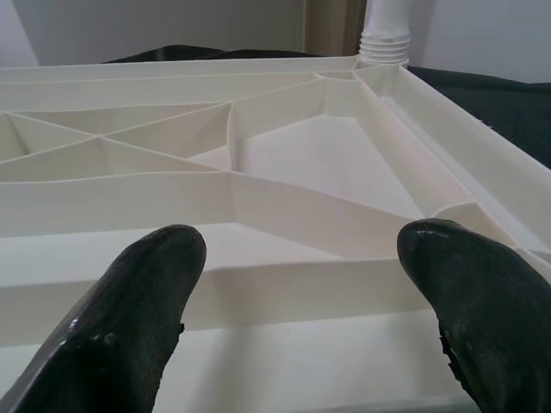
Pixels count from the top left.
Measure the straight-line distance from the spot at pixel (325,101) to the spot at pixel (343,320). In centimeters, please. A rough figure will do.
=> about 20 cm
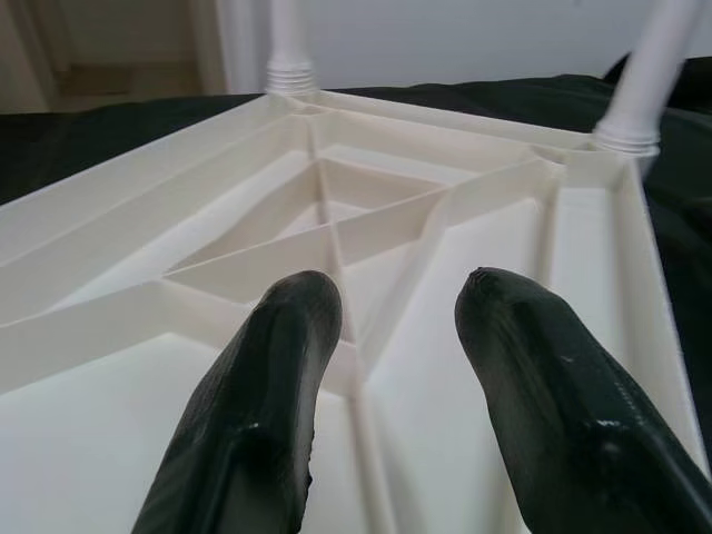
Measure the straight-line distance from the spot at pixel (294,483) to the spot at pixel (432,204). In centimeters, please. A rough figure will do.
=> about 21 cm
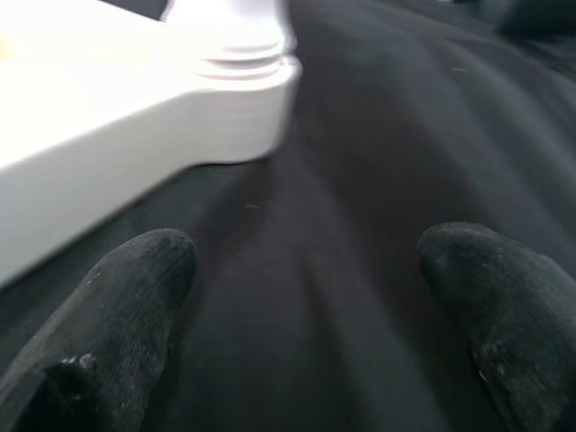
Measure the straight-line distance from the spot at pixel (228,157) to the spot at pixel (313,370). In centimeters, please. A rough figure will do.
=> about 8 cm
